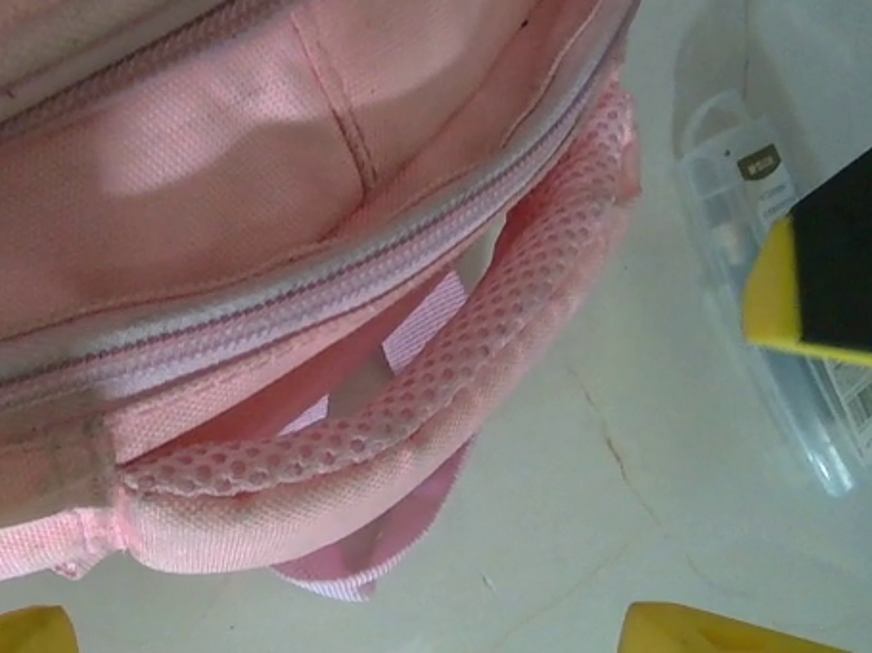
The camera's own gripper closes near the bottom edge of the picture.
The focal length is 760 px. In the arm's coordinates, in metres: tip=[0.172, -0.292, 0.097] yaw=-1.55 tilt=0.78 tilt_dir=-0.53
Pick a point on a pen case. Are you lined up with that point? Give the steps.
Pen case: at (815, 424)
Where the gripper would land, going straight down: (176, 591)
Error right in the image: about 0.221 m
Error up in the image: about 0.045 m
Image right, in the arm's axes = (cos(yaw), sin(yaw)) = (cos(-1.55), sin(-1.55)) = (0.021, -1.000)
Image up, in the arm's axes = (-sin(yaw), cos(yaw)) = (1.000, 0.021)
Move = error right * image right + error up * image up = 0.221 * (0.021, -1.000) + 0.045 * (1.000, 0.021) = (0.050, -0.220) m
Target = tip + move = (0.172, -0.292) + (0.050, -0.220) = (0.222, -0.512) m
Distance to move = sqrt(0.050^2 + (-0.220)^2) = 0.226 m
Lined up (within 0.02 m)? 0.226 >= 0.02, so no
